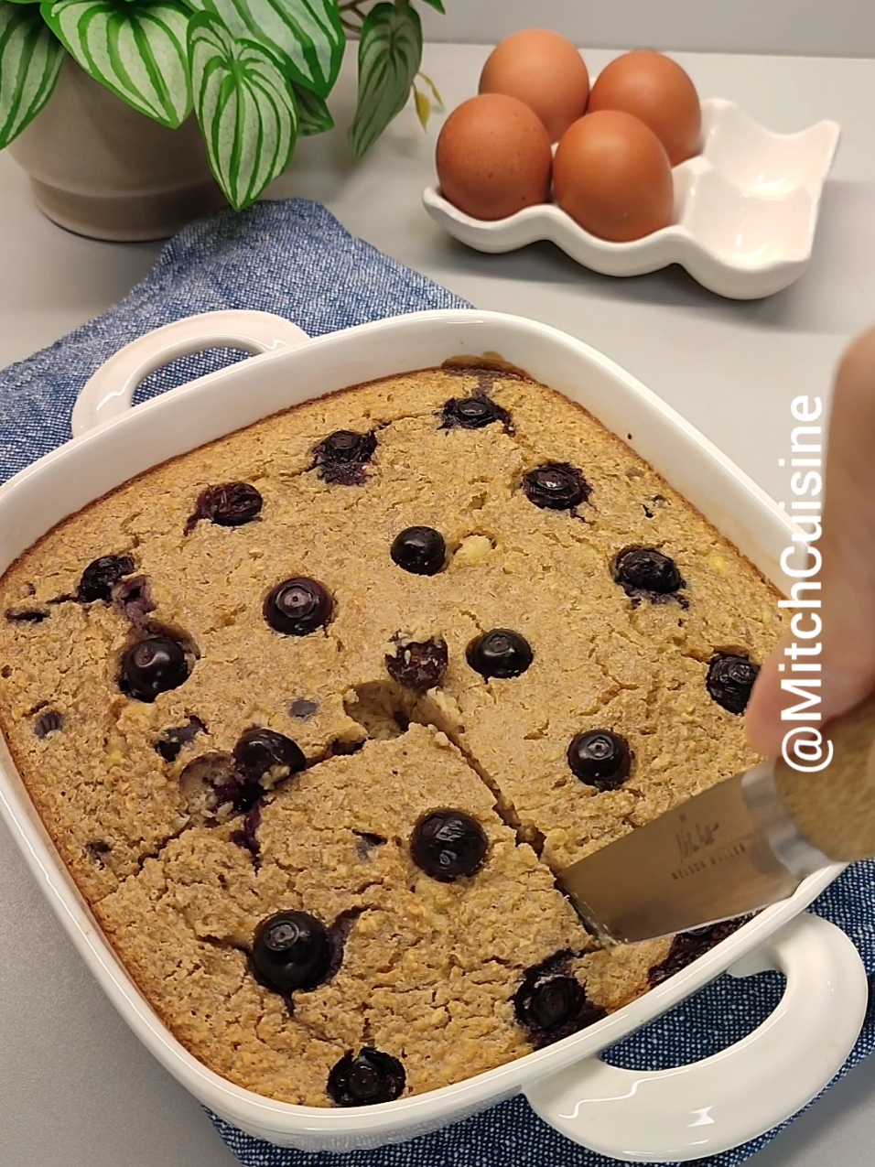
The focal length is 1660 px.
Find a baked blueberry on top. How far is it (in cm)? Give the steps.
Pixel: (553, 1001)
Edges: (548, 957), (557, 1040)
Span in the image = sqrt((557 - 548)^2 + (1040 - 957)^2) = 83 px
Real span: about 2.1 cm
Depth = focal length * real span / span in the image = 1660 * 2.1 / 83 = 42.0 cm
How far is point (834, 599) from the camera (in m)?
0.340
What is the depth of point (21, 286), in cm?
64.8
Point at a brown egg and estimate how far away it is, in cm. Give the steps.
Pixel: (614, 177)
Edges: (580, 119), (646, 233)
Span in the image = sqrt((646 - 580)^2 + (233 - 119)^2) = 132 px
Real span: about 4.8 cm
Depth = focal length * real span / span in the image = 1660 * 4.8 / 132 = 60.4 cm
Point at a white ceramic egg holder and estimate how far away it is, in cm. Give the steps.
Pixel: (709, 217)
Edges: (458, 238), (822, 193)
Span in the image = sqrt((822 - 458)^2 + (238 - 193)^2) = 367 px
Real span: about 14.1 cm
Depth = focal length * real span / span in the image = 1660 * 14.1 / 367 = 63.8 cm
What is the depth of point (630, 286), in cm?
64.0
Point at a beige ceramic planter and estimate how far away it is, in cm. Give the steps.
Pixel: (113, 165)
Edges: (28, 127), (212, 209)
Span in the image = sqrt((212 - 28)^2 + (209 - 127)^2) = 201 px
Real span: about 7.5 cm
Depth = focal length * real span / span in the image = 1660 * 7.5 / 201 = 61.9 cm
